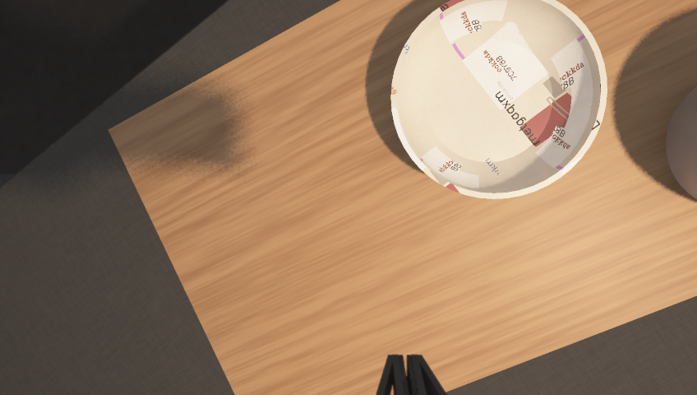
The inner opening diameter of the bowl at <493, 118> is 12 cm.
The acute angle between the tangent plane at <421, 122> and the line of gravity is 42°.
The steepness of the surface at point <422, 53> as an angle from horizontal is 59°.
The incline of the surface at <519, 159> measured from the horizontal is 44°.
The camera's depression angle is 80°.
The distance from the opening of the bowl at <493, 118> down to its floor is 3 cm.
